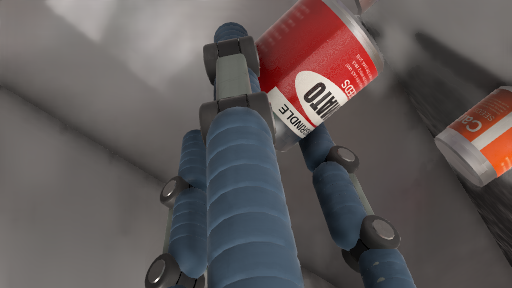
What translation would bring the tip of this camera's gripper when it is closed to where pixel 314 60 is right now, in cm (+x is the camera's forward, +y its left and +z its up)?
(-3.3, -2.7, 2.0)

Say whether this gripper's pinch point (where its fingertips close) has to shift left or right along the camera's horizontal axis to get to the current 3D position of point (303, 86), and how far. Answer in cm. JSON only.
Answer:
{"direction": "right", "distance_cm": 2.3}

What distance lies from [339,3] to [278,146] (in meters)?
0.063

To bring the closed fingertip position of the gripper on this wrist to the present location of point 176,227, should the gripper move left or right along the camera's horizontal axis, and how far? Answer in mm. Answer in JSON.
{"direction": "left", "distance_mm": 27}

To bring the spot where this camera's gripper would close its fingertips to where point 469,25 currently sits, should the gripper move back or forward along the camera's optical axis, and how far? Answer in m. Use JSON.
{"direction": "forward", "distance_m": 0.065}

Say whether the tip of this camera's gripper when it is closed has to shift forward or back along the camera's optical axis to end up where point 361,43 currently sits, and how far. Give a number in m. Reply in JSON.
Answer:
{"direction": "back", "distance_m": 0.034}

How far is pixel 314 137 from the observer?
0.170 meters

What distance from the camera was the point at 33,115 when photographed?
386 millimetres

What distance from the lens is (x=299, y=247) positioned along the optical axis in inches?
27.17

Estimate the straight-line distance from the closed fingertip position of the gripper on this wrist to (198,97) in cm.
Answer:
28.8

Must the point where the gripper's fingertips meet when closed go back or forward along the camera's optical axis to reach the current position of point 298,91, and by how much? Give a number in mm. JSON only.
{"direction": "back", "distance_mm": 30}

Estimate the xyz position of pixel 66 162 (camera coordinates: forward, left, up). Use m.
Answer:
(0.376, 0.198, -0.019)

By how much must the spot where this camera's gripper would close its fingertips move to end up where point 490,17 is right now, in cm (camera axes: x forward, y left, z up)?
(3.8, -14.3, 6.2)

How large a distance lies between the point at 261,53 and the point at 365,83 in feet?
0.154

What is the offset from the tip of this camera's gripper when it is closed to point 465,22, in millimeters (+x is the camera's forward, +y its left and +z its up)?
(67, -145, 68)

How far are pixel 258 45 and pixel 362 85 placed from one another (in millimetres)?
48

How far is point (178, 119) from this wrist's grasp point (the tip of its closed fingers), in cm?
30.2

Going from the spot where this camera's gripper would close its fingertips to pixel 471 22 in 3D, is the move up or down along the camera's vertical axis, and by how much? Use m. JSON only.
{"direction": "up", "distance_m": 0.066}

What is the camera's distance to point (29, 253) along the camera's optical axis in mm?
272

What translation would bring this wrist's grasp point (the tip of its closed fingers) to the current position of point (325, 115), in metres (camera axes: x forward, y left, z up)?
(-0.017, -0.035, -0.001)
